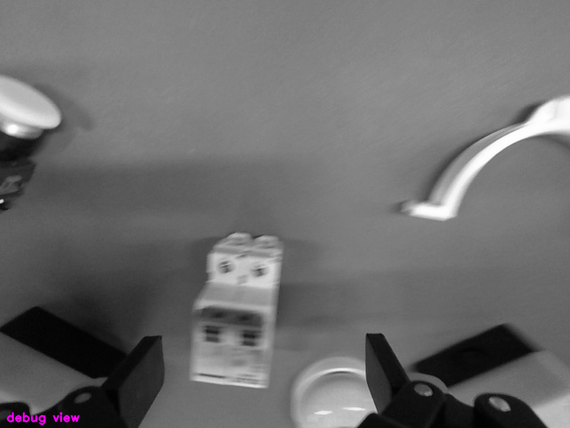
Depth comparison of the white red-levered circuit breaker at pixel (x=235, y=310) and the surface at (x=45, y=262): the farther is the surface at (x=45, y=262).
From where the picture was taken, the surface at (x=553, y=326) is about 227 millimetres away.
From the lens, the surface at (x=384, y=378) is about 118 millimetres away.
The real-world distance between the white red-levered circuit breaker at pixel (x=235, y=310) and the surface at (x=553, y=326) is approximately 214 millimetres.
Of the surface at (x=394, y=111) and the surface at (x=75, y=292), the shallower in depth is the surface at (x=394, y=111).
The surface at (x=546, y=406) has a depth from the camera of 171 millimetres.
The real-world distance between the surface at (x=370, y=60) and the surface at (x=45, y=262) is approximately 247 millimetres.
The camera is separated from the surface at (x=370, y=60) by 198 millimetres.
